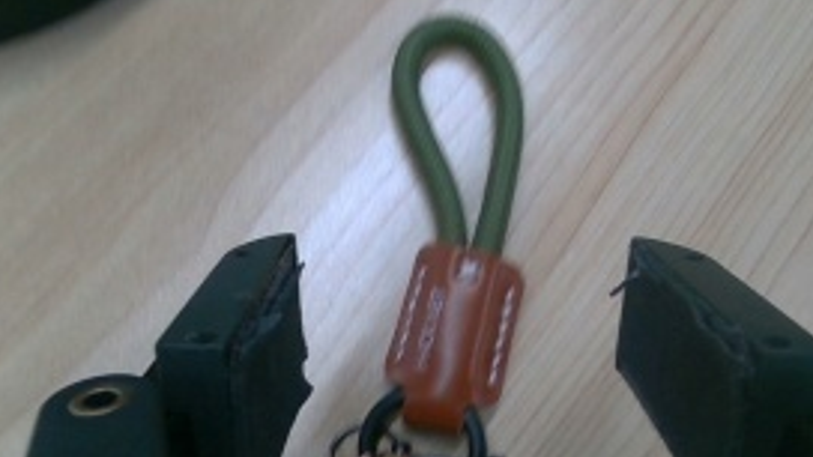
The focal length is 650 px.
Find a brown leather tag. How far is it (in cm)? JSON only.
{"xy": [461, 297], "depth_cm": 14.6}
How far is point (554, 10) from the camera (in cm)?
17.5
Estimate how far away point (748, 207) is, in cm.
16.5
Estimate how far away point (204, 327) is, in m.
0.078
